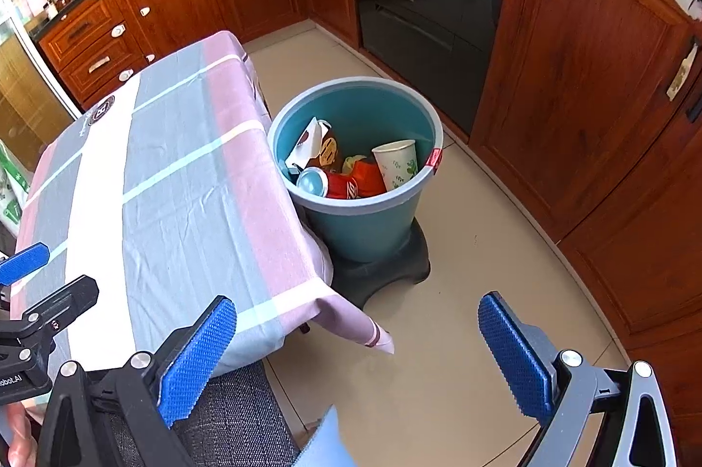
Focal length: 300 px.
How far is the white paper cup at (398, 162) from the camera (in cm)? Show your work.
Real size ≈ 5.8 cm
Endpoints: (380, 170), (415, 156)
Size in pixels = √((415 − 380)² + (170 − 156)²) = 38 px
Distance = focal length × real size / size in pixels = 300 × 5.8 / 38 = 45.8 cm
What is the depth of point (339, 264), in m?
0.563
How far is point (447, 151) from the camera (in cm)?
88.8
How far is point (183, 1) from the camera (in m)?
0.872
